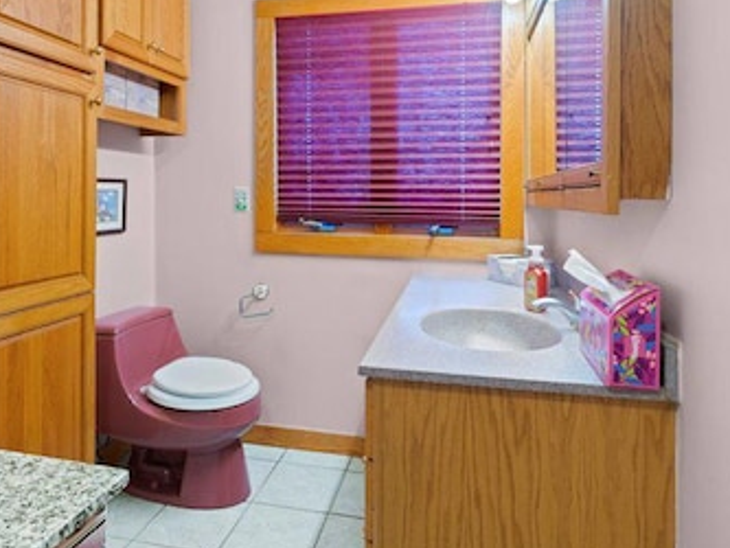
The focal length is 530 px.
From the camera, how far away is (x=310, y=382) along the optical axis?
2578mm

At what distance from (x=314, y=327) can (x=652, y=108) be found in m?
1.83

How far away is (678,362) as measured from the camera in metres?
1.03

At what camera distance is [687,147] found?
95cm

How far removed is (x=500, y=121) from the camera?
2278mm

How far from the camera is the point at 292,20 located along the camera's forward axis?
7.87ft

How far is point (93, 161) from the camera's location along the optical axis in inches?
67.4

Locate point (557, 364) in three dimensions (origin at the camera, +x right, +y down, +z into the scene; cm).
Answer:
(40, 18, 115)

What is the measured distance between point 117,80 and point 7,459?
5.85 ft

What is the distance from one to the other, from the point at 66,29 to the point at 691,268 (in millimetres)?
1734

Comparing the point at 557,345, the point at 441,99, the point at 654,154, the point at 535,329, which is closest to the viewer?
the point at 654,154

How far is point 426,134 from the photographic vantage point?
93.4 inches

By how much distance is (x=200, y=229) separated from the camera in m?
2.57

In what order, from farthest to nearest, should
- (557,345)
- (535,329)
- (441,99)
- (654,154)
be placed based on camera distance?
(441,99) → (535,329) → (557,345) → (654,154)

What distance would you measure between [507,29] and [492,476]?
6.09 feet

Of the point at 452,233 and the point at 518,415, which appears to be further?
the point at 452,233

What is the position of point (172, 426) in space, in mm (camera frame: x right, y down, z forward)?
(-712, 542, 1966)

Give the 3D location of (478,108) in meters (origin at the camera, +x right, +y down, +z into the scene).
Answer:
(0.50, -0.75, 2.31)

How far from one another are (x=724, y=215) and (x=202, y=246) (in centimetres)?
220

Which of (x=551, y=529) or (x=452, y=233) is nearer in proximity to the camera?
(x=551, y=529)

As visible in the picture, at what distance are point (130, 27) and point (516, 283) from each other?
183 cm

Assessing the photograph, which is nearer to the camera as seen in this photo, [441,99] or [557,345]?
[557,345]

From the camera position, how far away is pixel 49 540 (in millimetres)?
516
